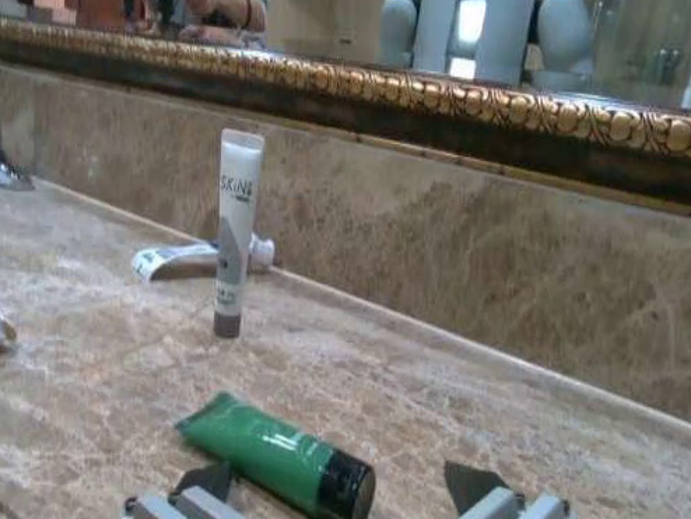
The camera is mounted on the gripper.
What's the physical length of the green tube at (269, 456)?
0.098 m
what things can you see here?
a green tube with a black cap, an upright white and grey tube, a curled white tube lying down, a marble-look counter, a gold-framed mirror and the gripper's jaws.
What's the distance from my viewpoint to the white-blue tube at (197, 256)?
0.462 m
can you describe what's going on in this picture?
a few squeeze tubes sit on a brownish marble-look counter, some lying down and one standing on its cap. behind them is a mirror with an ornate gold and dark frame. the tips of a gripper poke in at the bottom of the view.
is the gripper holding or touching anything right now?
it doesn't look like it's holding anything, its jaws are open.
